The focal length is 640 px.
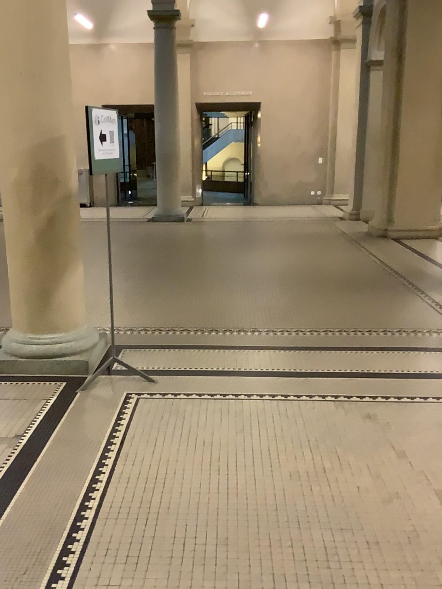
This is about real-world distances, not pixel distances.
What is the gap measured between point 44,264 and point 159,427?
1.58 m

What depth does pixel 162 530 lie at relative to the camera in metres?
2.69

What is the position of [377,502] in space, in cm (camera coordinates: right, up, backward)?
(70, -94, -289)

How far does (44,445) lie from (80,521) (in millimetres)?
769

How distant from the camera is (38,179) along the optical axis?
14.2 ft

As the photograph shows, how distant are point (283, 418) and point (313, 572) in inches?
55.6

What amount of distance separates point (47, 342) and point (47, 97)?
1.71 metres

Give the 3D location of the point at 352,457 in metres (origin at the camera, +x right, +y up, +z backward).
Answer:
(0.68, -0.84, -3.32)

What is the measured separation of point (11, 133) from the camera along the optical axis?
13.9 ft

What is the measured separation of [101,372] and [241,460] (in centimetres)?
150

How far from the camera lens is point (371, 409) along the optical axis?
12.9 feet

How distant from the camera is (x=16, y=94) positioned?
4.18 m

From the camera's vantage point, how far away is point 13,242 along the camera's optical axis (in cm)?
436

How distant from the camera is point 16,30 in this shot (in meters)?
4.10

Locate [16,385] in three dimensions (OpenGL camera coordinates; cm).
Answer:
(-137, -61, -427)

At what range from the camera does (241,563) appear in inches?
97.5

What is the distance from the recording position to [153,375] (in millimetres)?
4392
